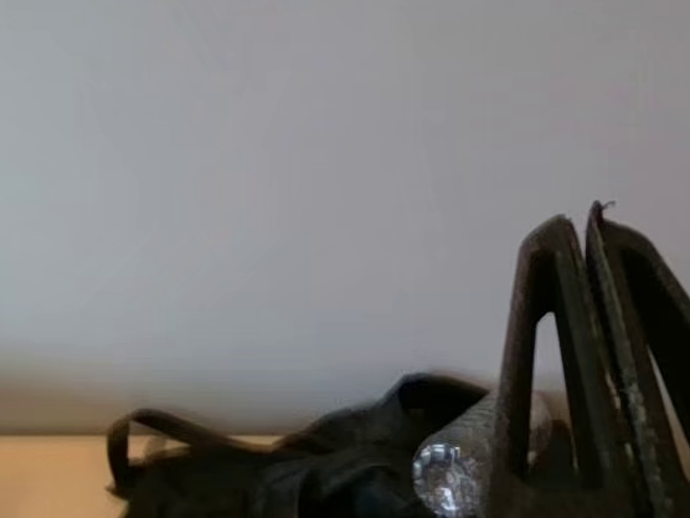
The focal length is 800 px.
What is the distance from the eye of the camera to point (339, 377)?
783mm

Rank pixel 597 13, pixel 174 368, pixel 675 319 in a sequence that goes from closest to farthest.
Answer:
pixel 675 319 → pixel 597 13 → pixel 174 368

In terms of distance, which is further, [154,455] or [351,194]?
[154,455]

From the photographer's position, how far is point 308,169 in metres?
0.581

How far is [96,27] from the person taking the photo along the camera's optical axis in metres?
0.516

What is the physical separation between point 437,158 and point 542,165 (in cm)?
7.4

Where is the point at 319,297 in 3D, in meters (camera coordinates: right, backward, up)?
(-0.018, -0.690, -0.033)

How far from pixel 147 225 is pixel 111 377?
0.238m

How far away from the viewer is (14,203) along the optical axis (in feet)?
2.109

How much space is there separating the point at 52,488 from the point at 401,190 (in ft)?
1.745

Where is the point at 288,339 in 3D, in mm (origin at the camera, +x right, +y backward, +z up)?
(-47, -744, -74)

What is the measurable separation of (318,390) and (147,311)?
0.596 ft

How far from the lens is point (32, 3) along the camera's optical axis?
0.509m

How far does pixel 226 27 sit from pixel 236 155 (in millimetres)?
102

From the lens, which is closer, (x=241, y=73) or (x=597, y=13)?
(x=597, y=13)

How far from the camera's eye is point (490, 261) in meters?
0.632

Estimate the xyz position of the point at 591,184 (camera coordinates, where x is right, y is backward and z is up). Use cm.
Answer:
(17.7, -55.7, 5.3)

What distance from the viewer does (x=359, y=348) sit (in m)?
0.743

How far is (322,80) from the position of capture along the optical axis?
1.712ft

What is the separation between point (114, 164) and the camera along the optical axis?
1.971 feet

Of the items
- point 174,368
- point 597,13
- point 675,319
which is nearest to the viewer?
point 675,319

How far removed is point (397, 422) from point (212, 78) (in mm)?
346

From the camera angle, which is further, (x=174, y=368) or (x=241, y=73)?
(x=174, y=368)
